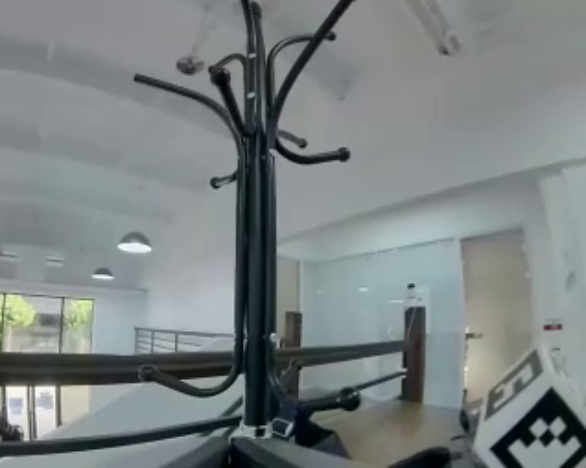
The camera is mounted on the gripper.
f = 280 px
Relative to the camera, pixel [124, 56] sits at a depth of 2.5 meters.
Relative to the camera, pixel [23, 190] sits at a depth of 3.7 meters.
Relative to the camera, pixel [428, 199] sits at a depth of 3.0 meters.
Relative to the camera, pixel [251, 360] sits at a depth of 0.3 meters.
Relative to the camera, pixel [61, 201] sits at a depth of 4.3 meters.
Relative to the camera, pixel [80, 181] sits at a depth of 4.0 meters.
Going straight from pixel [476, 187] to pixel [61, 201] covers 6.4 meters.
